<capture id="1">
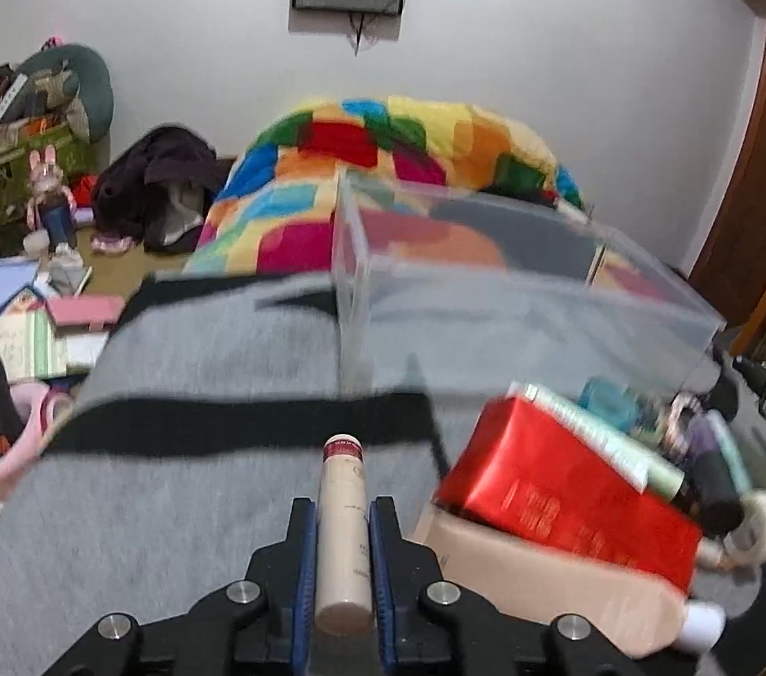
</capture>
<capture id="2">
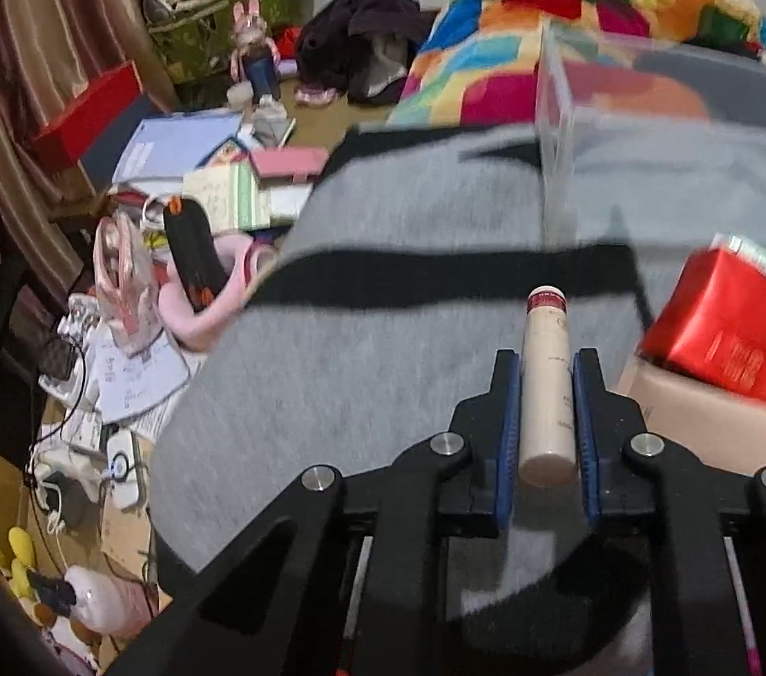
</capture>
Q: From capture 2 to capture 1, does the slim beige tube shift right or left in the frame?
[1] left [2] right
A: [1] left
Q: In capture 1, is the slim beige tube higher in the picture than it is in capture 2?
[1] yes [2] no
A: [2] no
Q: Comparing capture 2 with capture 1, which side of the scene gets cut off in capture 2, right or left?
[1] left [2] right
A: [2] right
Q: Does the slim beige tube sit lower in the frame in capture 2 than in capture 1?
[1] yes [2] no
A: [2] no
